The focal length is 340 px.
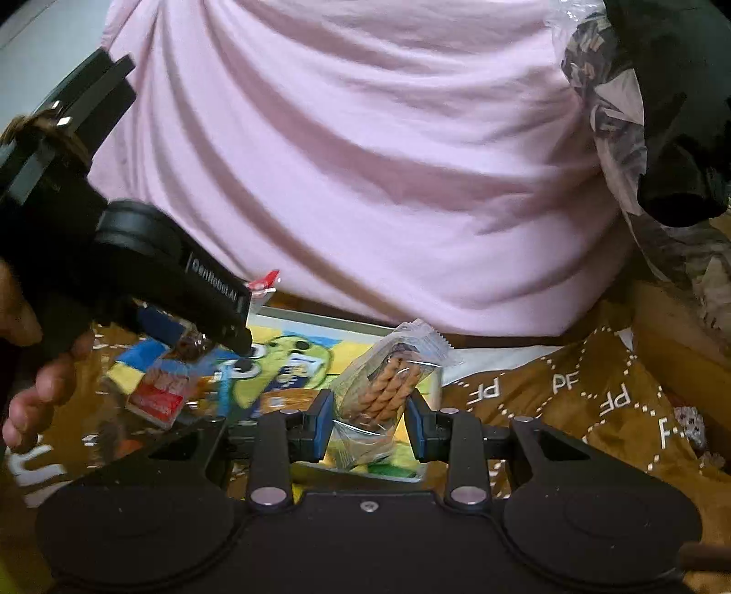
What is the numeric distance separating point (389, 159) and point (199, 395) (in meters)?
0.395

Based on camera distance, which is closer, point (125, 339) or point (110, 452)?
point (110, 452)

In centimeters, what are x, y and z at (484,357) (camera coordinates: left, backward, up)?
(-15.1, -43.3, -5.6)

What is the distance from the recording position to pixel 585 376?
0.308 m

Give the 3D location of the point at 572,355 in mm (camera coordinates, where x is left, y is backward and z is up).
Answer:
(-229, -337, -46)

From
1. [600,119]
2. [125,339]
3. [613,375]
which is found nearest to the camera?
[613,375]

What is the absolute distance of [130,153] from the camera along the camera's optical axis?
0.508 meters

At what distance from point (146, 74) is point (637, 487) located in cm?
85.3

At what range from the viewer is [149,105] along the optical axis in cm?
48.0

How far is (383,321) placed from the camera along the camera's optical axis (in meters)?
0.473

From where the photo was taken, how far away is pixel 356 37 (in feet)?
1.437

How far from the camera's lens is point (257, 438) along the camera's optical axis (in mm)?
80

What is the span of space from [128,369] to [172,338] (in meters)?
0.191

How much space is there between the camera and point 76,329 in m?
0.105

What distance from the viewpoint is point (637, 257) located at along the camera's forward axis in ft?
1.419

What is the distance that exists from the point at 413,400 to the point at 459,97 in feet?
1.700

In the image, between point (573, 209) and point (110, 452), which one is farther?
point (573, 209)

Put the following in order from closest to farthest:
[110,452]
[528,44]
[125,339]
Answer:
1. [110,452]
2. [125,339]
3. [528,44]

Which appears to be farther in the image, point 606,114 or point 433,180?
point 433,180

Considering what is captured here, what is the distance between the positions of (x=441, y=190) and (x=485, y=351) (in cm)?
23.9

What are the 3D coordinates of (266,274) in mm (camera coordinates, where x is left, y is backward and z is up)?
(151, -477, 59)

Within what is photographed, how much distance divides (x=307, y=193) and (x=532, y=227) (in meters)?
0.346

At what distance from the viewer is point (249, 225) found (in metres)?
0.476
